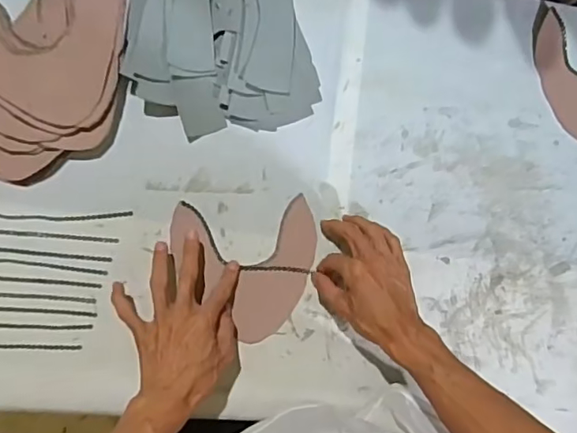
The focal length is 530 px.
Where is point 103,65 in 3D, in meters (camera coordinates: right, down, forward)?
(-0.201, -0.166, 0.629)

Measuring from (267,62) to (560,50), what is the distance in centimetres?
39.3

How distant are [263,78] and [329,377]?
0.357 metres

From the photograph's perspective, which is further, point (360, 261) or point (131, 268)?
point (131, 268)

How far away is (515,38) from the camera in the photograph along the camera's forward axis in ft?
2.241

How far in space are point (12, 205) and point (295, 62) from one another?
1.169 ft

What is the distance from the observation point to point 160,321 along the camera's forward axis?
568 mm

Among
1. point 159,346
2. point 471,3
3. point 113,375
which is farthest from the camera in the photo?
point 471,3

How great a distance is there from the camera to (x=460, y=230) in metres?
0.655

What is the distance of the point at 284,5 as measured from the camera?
0.608 m

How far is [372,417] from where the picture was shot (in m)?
0.563

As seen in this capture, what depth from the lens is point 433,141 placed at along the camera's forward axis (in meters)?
0.667

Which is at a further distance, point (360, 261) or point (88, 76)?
point (88, 76)

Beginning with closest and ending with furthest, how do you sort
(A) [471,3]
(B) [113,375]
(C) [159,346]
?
(C) [159,346] → (B) [113,375] → (A) [471,3]

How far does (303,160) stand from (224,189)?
0.101 m

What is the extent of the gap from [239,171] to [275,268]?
0.122 metres

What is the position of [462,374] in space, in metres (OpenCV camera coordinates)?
(0.164, 0.150, 0.482)

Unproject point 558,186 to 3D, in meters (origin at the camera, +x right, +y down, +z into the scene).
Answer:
(0.356, -0.041, 0.665)

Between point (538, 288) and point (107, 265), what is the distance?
526mm

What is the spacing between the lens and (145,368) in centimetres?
54.7

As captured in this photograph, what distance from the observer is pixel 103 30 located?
0.633 metres

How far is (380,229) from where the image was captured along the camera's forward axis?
597 mm

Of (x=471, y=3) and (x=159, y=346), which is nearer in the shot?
(x=159, y=346)
